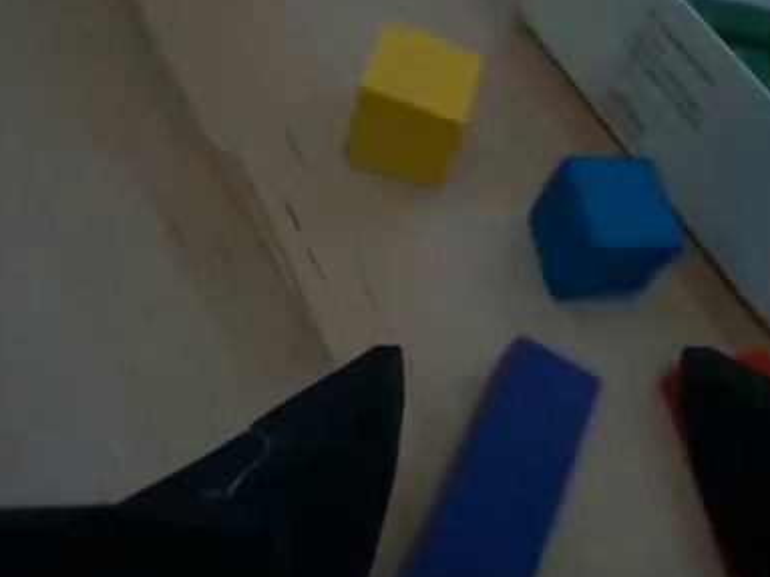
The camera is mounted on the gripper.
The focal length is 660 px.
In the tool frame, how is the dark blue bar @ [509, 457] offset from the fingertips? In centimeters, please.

Left 0.5 cm, down 3.5 cm, forward 2.2 cm

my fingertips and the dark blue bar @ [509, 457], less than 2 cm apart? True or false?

False

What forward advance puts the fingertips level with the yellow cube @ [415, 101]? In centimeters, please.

7.9 cm

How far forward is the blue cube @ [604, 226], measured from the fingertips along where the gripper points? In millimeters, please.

65 mm

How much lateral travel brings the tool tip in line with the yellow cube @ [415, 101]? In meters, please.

Left 0.029 m

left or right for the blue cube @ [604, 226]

Right

